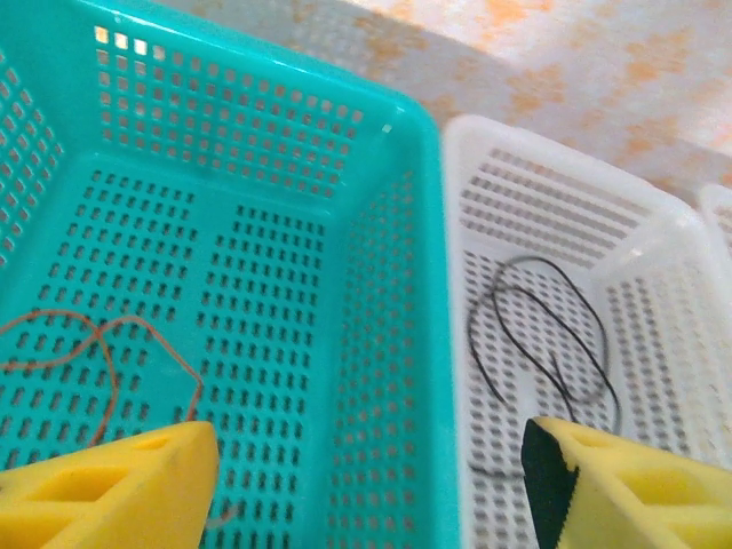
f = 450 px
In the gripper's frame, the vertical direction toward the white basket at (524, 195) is down.
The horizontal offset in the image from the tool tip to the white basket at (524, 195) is 131 mm to the right.
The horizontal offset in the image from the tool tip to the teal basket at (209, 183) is 117 mm to the left.
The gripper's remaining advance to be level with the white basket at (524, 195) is 300 mm.
